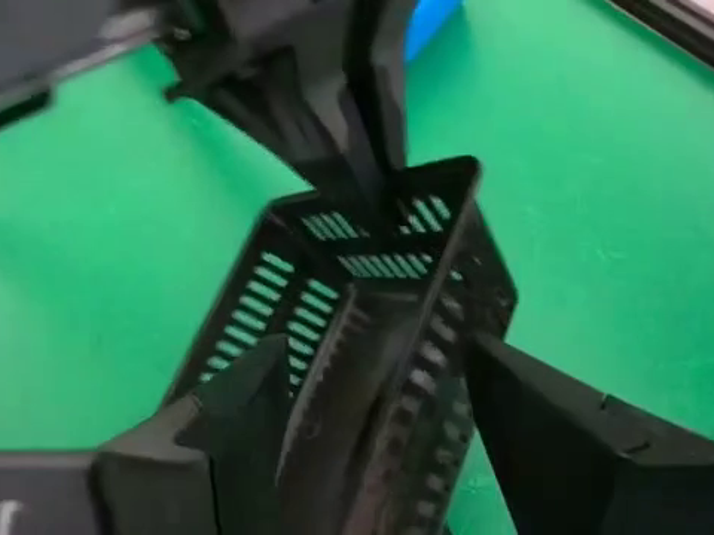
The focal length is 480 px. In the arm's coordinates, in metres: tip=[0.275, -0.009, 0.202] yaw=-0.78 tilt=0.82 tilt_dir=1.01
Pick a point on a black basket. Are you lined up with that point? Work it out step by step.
Black basket: pixel (374, 297)
Spot straight below the gripper: (428, 442)
Offset right in the picture ~ -0.013 m
Offset up in the picture ~ 0.050 m
Picture right, in the arm's axes = (cos(yaw), sin(yaw)) = (cos(-0.78), sin(-0.78)) = (0.711, -0.703)
Picture up, in the arm's axes = (-sin(yaw), cos(yaw)) = (0.703, 0.711)
Move = offset right * picture right + offset up * picture up = -0.013 * (0.711, -0.703) + 0.050 * (0.703, 0.711) = (0.026, 0.045) m
Target = tip + move = (0.275, -0.009) + (0.026, 0.045) = (0.301, 0.036) m
Distance to move = sqrt(0.026**2 + 0.045**2) = 0.052 m
Lined up (within 0.02 m)? 0.052 >= 0.02, so no
